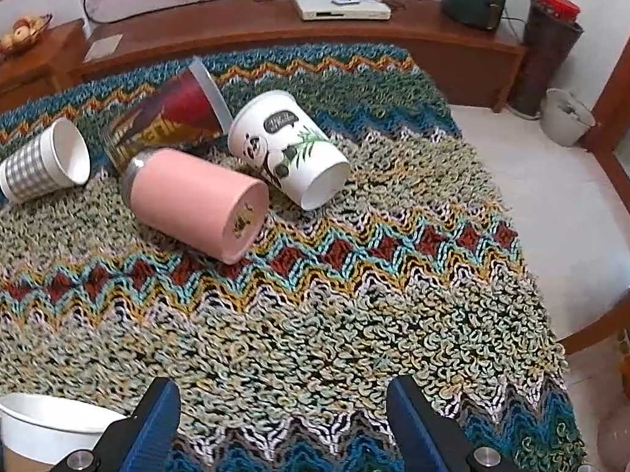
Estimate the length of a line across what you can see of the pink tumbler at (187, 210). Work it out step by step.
Real span ≈ 6.1 cm
Edges: (175, 239), (208, 161)
Span in the image = √((208 - 175)² + (239 - 161)²) = 85 px
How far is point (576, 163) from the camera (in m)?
1.248
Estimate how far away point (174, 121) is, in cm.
29.3
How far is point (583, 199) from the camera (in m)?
1.158
